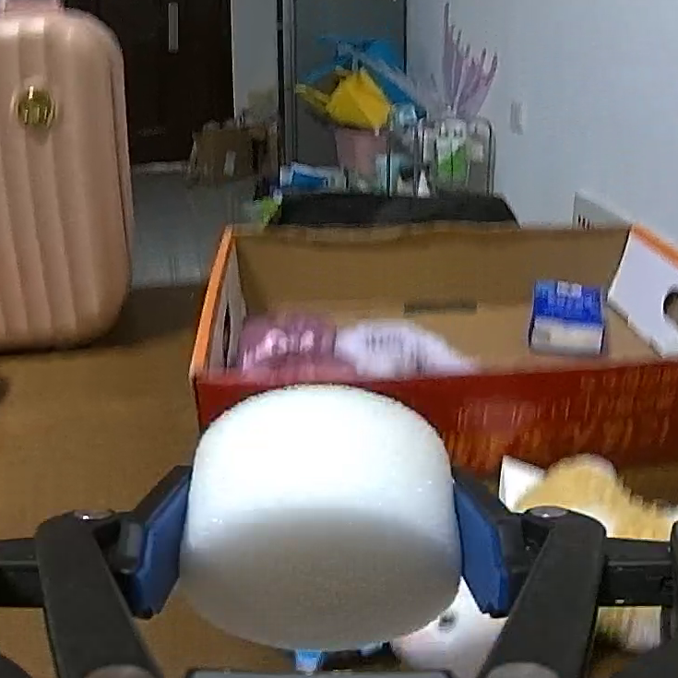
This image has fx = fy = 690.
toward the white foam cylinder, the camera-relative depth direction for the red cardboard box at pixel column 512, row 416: closer
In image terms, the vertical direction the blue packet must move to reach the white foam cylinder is down.
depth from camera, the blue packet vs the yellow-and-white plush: farther
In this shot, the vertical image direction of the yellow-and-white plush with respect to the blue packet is down.
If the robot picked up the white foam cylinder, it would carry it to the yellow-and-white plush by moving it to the right in the frame.
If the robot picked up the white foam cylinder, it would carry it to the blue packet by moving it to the right in the frame.
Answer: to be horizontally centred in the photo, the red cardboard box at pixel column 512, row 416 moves left.
